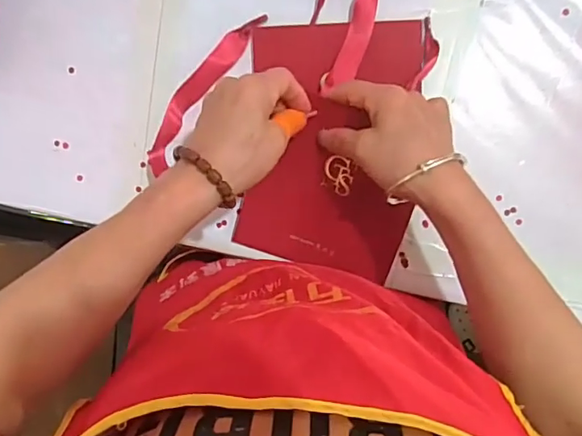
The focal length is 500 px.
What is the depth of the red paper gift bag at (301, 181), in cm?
41.1
